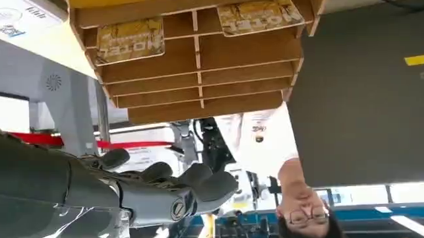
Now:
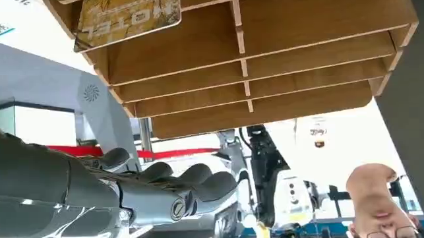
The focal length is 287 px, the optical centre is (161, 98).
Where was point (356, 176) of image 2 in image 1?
[285, 168]
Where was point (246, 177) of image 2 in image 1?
hidden
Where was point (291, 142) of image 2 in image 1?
[237, 137]
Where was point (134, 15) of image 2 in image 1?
[135, 44]
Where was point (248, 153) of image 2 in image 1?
[201, 147]
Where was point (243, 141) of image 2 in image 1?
[196, 135]
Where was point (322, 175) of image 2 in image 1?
[260, 166]
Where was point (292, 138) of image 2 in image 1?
[238, 133]
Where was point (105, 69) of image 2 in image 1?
[101, 72]
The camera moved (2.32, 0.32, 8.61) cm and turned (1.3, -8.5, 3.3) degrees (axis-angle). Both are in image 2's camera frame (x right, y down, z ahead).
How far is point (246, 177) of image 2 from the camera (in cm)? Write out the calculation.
Same point in image 1: hidden, so can't triangulate
Depth ≈ 190.0 cm
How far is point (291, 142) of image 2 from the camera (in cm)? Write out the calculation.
Same point in image 1: (237, 137)
Lens distortion: small
Corrected for the turn = (237, 137) rotated by (-1.3, 8.5, -3.3) degrees = (288, 140)
Shift in x = 288 − 291 = -3 px, too small to triangulate
Depth ≈ 96.7 cm
